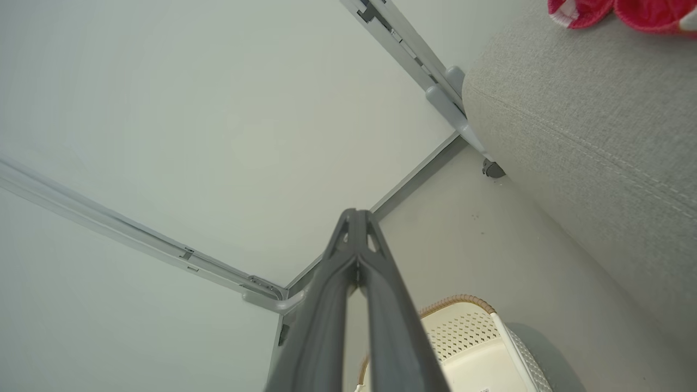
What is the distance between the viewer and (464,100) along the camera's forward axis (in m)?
0.45

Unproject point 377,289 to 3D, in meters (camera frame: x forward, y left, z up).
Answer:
(0.071, -0.008, -0.025)

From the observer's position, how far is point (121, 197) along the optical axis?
0.86 metres

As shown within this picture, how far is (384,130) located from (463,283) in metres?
0.46

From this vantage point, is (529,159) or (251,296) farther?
(251,296)

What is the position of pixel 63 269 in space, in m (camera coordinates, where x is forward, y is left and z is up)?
(0.666, 0.741, -0.194)

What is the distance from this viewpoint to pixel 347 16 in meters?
0.62

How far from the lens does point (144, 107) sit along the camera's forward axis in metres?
0.71

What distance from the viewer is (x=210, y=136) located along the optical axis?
0.77 m

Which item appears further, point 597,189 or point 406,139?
point 406,139

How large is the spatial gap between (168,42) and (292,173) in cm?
45.5

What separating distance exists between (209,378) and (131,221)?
0.59 meters

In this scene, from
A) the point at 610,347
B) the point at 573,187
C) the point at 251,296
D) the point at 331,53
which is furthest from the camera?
the point at 251,296

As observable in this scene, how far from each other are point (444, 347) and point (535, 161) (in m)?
0.38

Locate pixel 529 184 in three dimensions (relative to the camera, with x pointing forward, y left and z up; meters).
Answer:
(0.347, -0.241, 0.015)

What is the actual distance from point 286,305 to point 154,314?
16.51 inches

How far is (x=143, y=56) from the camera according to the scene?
2.111ft

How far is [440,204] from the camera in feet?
2.57

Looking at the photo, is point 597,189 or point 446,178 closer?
point 597,189

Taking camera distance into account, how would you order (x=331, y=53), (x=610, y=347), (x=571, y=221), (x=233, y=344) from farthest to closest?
(x=233, y=344)
(x=331, y=53)
(x=610, y=347)
(x=571, y=221)

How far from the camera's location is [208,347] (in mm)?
793

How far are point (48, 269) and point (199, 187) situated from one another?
0.42m

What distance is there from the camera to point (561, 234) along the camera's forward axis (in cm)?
48.5
